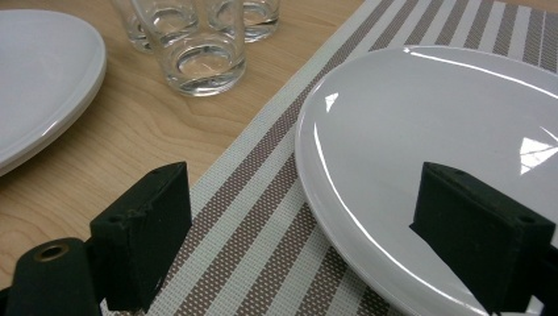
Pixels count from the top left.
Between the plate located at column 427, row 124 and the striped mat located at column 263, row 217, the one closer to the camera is the striped mat.
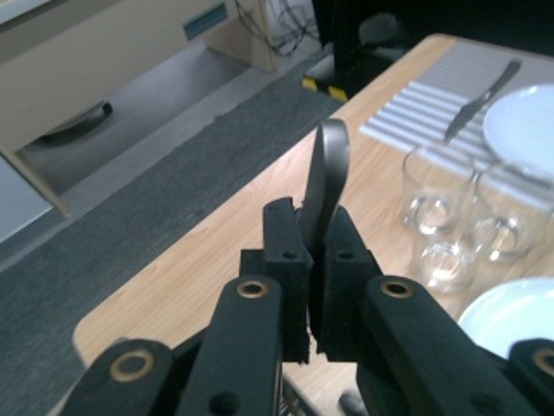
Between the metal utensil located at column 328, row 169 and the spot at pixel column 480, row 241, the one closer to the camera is the metal utensil located at column 328, row 169.
